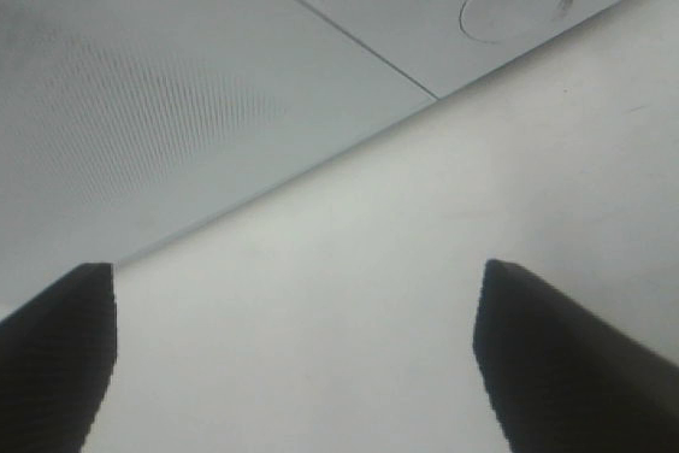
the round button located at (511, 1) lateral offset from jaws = right 2.8 in
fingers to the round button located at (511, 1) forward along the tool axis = 3.8 in
